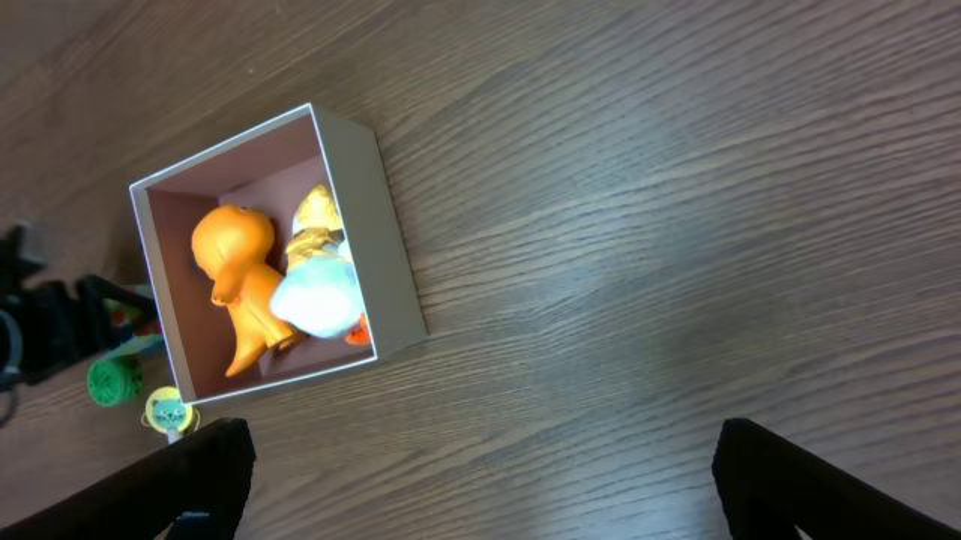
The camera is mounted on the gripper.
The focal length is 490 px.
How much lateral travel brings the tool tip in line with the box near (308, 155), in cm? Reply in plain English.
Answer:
Taken left-right from the claw, the box near (308, 155) is located 15.7 centimetres left.
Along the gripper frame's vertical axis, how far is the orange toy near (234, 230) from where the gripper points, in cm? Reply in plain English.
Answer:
For the arm to point straight at the orange toy near (234, 230), its up/down shift in the end effector's frame is 7.4 centimetres down.
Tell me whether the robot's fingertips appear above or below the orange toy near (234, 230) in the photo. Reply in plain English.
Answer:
In the photo, the robot's fingertips are below the orange toy near (234, 230).
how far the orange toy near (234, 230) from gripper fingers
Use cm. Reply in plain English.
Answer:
The Euclidean distance from the gripper fingertips to the orange toy near (234, 230) is 39.3 centimetres.
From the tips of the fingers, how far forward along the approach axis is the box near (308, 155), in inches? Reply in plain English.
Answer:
In the pointing direction, the distance still to close between the jaws and the box near (308, 155) is 14.9 inches.
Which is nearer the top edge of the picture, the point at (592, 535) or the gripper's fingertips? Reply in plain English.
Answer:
The gripper's fingertips are closer to the top edge than the point at (592, 535).
